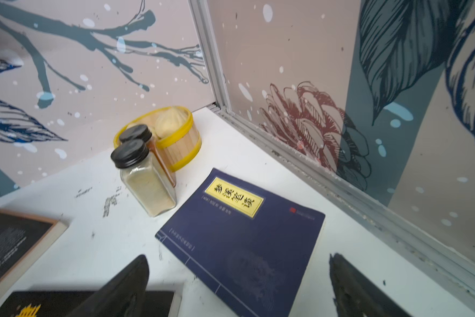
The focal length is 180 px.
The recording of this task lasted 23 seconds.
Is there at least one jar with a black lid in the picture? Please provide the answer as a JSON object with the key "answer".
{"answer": "yes"}
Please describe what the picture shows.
The picture shows a white table holding a dark blue booklet with a yellow title label, two seasoning jars and a yellow-rimmed basket, beside panels decorated with leaves, branches and a flower.
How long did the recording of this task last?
The recording lasted 23 seconds.
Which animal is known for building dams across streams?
The beaver
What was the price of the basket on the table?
The price of the basket cannot be determined from the photo.
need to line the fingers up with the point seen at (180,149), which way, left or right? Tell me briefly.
Easy: left.
